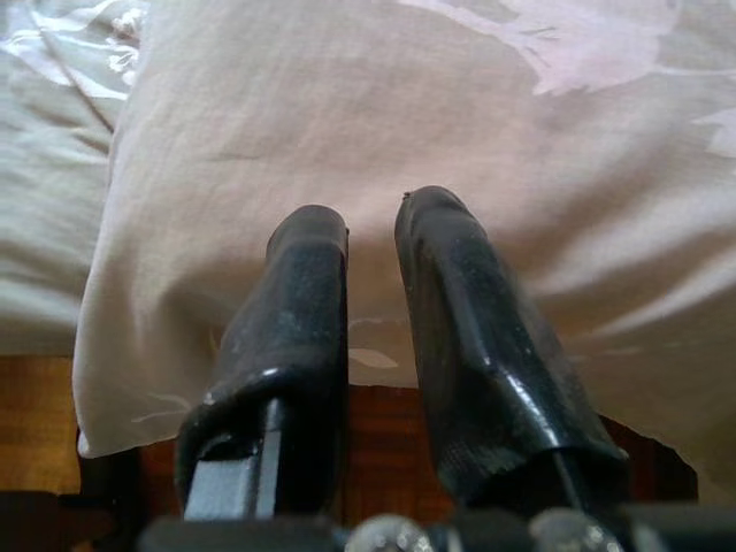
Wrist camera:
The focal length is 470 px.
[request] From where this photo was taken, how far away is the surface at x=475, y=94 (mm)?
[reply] about 169 mm
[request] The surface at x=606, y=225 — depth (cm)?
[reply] about 16.9 cm
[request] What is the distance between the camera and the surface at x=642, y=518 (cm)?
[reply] about 6.1 cm
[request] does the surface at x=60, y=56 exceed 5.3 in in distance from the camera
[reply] yes
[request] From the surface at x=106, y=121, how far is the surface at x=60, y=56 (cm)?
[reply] about 5.3 cm
